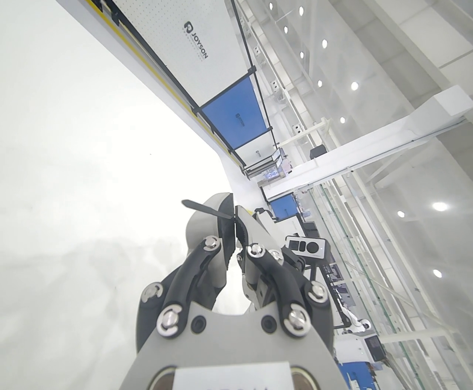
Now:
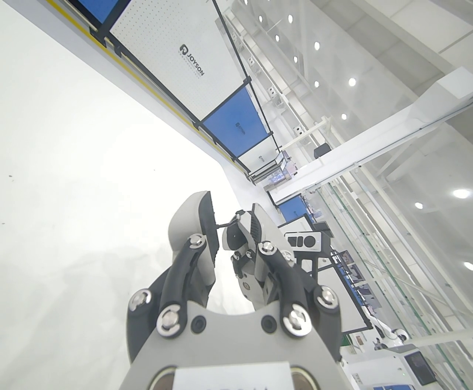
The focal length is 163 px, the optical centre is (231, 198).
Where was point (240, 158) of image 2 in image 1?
[237, 150]
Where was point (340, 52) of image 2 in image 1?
[347, 54]
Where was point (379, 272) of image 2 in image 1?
[357, 273]
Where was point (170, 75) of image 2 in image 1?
[171, 54]
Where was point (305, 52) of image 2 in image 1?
[312, 49]
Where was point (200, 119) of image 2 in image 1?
[199, 105]
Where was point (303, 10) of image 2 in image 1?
[315, 4]
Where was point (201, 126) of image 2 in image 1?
[200, 112]
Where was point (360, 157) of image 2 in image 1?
[353, 163]
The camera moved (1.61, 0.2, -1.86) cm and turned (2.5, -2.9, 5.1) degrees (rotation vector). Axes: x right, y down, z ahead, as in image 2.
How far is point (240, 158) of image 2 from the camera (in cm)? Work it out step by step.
Match in image 1: (237, 150)
Lens distortion: small
Without the rotation = (237, 150) rotated by (-2.5, 2.9, -5.1) degrees = (241, 157)
Shift in x = 241 - 240 = 1 px, too small to triangulate
Depth by eye ≈ 290.5 cm
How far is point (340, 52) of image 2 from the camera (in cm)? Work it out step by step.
Match in image 1: (347, 54)
Lens distortion: small
Without the rotation = (347, 54) rotated by (-2.5, 2.9, -5.1) degrees = (342, 52)
Shift in x = 342 - 340 = 2 px, too small to triangulate
Depth by eye ≈ 343.6 cm
